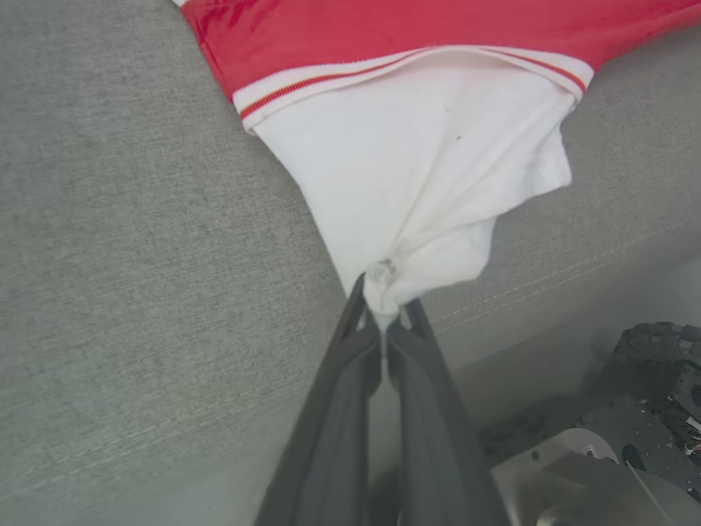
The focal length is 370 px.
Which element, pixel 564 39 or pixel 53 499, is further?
pixel 564 39

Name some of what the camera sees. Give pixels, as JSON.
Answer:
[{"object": "white sleeve", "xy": [418, 167]}]

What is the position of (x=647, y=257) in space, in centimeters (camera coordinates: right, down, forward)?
(19.5, -0.4, 21.8)

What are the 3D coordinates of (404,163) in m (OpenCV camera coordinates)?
(0.023, -0.042, 0.154)

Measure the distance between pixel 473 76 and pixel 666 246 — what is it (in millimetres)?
178

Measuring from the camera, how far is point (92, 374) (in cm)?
15.9

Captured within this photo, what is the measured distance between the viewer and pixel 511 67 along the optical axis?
16.8cm

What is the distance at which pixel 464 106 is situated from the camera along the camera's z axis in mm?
161

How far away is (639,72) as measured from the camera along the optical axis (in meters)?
0.213

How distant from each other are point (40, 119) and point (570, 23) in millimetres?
272

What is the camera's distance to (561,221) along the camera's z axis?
0.197m

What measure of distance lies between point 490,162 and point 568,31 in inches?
4.82

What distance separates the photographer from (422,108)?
163mm

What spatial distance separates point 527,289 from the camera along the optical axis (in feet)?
0.649

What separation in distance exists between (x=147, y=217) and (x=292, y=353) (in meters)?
0.084

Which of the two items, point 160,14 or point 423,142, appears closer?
point 423,142

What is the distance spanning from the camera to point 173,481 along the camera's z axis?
0.572ft
